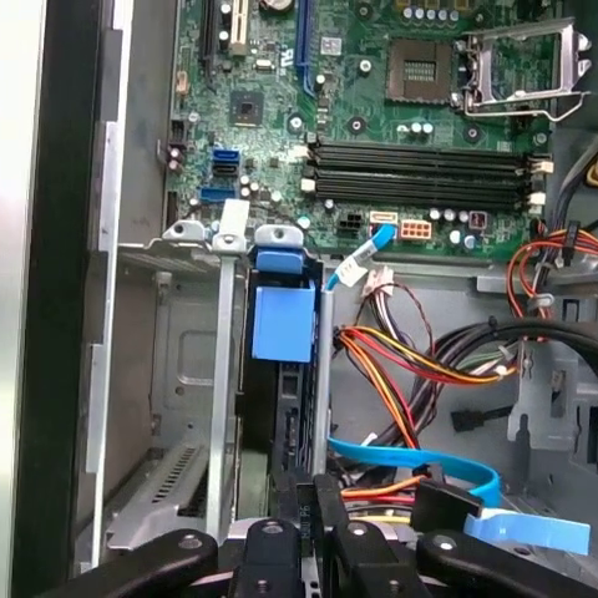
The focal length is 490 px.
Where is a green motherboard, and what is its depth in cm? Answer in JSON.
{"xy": [375, 77], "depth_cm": 31.7}
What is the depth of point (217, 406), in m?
0.181
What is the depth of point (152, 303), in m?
0.316
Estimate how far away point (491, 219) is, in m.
0.316
